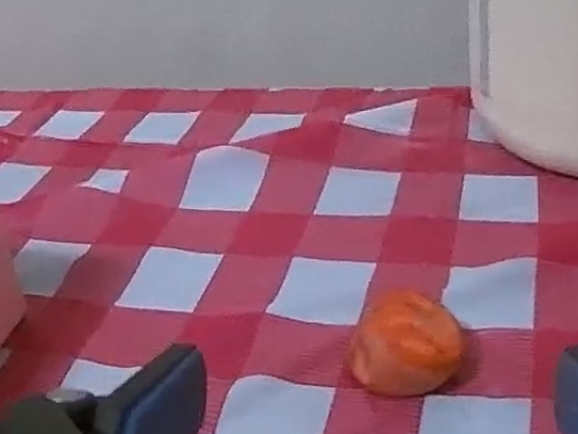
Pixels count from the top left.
How far into the scene is the small lumpy orange-red fruit at (406,344), counting from the camera?
Around 20.8 cm

Does the small lumpy orange-red fruit at (406,344) fit in 5.3 cm of space side to side?
Yes

